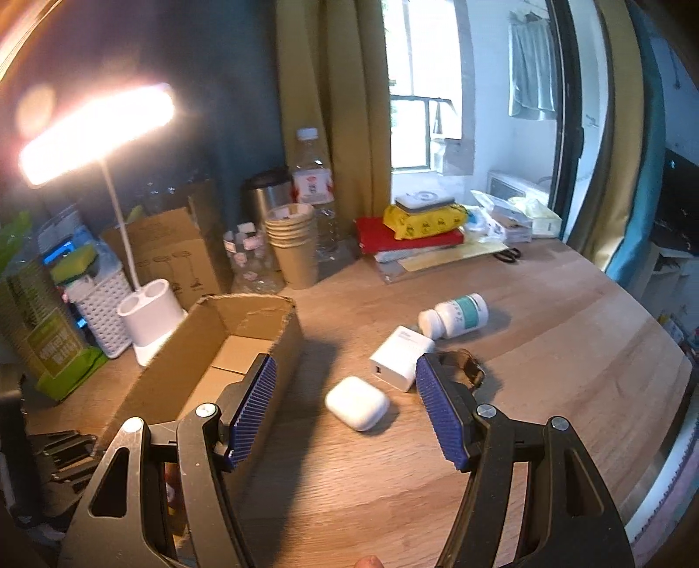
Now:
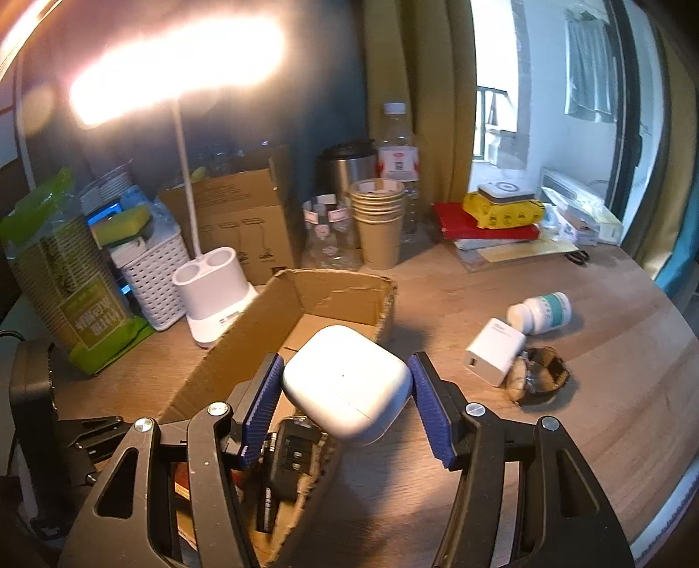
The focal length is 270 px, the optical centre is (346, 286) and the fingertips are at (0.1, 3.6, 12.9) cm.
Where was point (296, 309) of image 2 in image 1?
[221, 332]
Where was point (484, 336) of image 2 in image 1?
[388, 345]
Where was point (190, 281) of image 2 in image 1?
[131, 311]
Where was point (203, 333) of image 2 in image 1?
[146, 358]
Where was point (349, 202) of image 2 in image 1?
[264, 229]
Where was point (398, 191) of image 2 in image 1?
[308, 214]
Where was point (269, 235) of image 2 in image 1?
[196, 265]
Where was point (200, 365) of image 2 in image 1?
[136, 383]
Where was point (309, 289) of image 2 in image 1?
[230, 313]
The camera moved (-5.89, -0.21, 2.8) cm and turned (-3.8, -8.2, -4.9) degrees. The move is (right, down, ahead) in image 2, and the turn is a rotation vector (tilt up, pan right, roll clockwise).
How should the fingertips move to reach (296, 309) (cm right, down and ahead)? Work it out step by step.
In image 1: (221, 332)
Lens distortion: too large to triangulate
Estimated depth ≈ 31.2 cm
Right of the camera = (x - centre x) · depth / focal length = (296 - 346) · 31.2 / 270 = -5.8 cm
Down from the camera = (y - centre y) · depth / focal length = (309 - 286) · 31.2 / 270 = 2.7 cm
From the fingertips = (right, down, depth) - fingertips = (-5.8, 2.7, 31.2) - (0.1, 3.6, 12.9) = (-5.9, -0.9, 18.3) cm
Is that point where the fingertips would close? no
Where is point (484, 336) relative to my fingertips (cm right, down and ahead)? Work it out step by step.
In image 1: (388, 345)
Lens distortion: too large to triangulate
Estimated depth ≈ 23.9 cm
Right of the camera ≈ 13.7 cm
Down from the camera ≈ 5.0 cm
From the fingertips = (right, down, depth) - fingertips = (13.7, 5.0, 23.9) - (0.1, 3.6, 12.9) = (13.6, 1.4, 11.0) cm
Is that point where the fingertips would close? no
